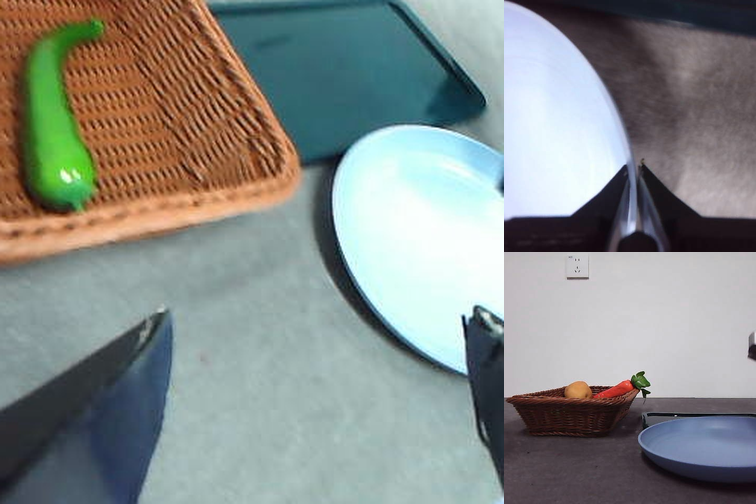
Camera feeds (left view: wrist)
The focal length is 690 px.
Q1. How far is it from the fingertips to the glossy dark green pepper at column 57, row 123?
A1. 10.5 inches

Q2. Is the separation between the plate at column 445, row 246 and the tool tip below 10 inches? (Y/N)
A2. N

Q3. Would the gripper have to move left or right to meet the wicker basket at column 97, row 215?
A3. left

